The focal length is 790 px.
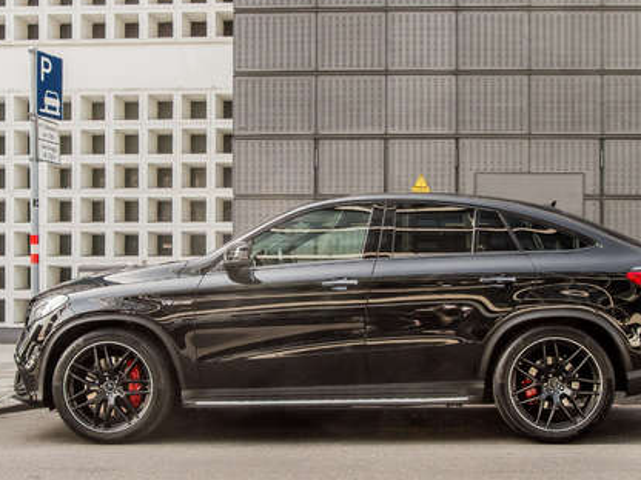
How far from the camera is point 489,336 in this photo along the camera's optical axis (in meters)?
5.40

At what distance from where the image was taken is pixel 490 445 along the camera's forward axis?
5485 mm

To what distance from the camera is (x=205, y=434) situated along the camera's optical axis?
596 cm

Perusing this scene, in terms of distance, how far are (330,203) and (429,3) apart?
227 inches

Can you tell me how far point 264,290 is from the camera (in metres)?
5.50

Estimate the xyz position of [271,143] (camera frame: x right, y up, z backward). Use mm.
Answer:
(-647, 1288, -10599)

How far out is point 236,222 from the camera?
34.7 ft

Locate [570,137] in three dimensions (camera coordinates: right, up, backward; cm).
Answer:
(330, 135, -1032)

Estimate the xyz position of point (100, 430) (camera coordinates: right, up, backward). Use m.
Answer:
(-1.55, -1.35, -5.63)

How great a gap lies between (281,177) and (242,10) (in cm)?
233

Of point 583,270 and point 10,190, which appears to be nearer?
point 583,270

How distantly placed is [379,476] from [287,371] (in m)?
1.07

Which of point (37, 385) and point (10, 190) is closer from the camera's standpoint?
point (37, 385)

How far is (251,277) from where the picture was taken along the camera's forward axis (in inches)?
218

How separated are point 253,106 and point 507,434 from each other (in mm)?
6252

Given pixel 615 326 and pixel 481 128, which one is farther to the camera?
pixel 481 128

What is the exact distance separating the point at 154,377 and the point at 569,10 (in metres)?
7.71

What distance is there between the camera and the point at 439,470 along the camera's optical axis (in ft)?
16.0

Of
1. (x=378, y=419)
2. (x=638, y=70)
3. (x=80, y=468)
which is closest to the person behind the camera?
(x=80, y=468)

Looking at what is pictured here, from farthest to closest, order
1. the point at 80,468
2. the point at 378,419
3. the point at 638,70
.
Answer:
1. the point at 638,70
2. the point at 378,419
3. the point at 80,468

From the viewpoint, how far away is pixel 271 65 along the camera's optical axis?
35.0 feet

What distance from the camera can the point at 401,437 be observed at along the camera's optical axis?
19.0ft

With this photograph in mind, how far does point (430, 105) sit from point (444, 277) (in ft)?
18.0
